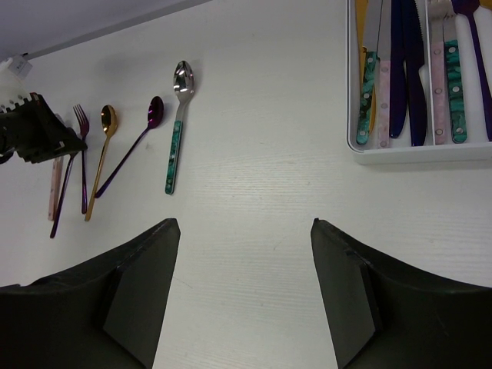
How far do the fingertips need to slide left or right to match up with the dark blue knife at (412, 32)? Give it in metres. Number only. Use signs: + is right.
+0.194
How much does the wrist need to advance for the fingertips to be even with the dark blue knife at (412, 32)? Give it in metres. Number only.
0.279
